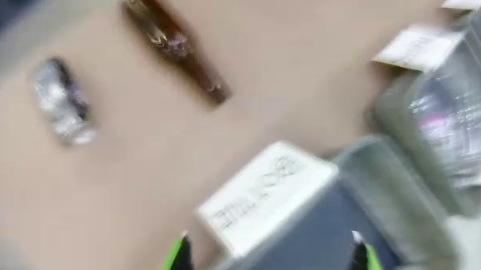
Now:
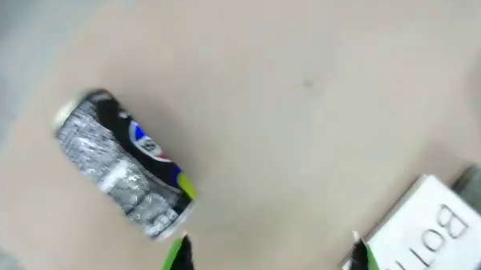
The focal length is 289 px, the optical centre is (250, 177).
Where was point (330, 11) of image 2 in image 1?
[207, 35]
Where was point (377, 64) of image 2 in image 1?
[236, 66]
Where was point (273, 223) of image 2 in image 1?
[147, 161]
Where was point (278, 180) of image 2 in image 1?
[154, 131]
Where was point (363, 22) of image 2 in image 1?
[230, 42]
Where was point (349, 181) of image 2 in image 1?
[207, 140]
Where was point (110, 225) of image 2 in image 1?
[45, 148]
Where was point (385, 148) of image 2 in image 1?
[239, 121]
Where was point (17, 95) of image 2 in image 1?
[21, 62]
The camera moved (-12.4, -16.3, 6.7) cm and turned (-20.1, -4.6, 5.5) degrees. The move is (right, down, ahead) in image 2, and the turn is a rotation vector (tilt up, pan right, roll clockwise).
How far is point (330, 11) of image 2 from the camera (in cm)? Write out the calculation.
Match in image 1: (207, 35)
Lens distortion: too large to triangulate
Estimated depth ≈ 21.0 cm
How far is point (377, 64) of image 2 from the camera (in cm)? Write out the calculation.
Match in image 1: (236, 66)
Lens distortion: too large to triangulate
Estimated depth ≈ 22.6 cm
